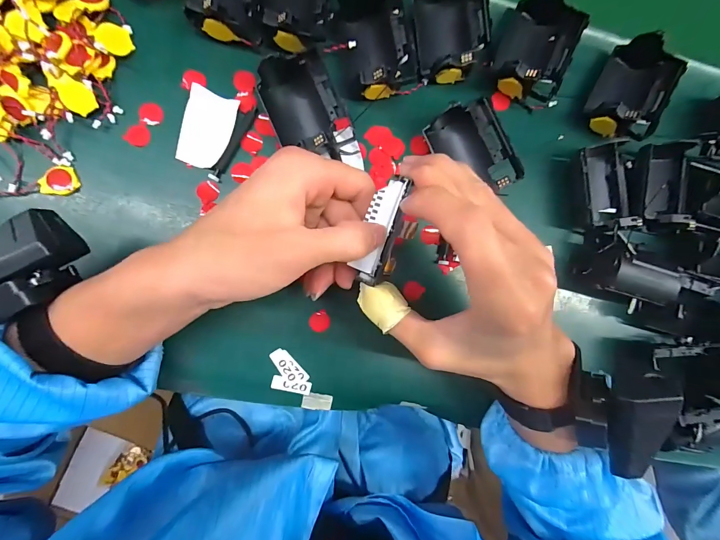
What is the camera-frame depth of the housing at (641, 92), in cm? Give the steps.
Edges: (660, 32), (605, 138)
Physical span across the line of sight ≈ 10.0 cm
Span in pixels = √((660 - 605)² + (138 - 32)²) = 119 px
Focal length ≈ 350 px
Distance = focal length × physical span / span in pixels = 350 × 10.0 / 119 = 29.4 cm
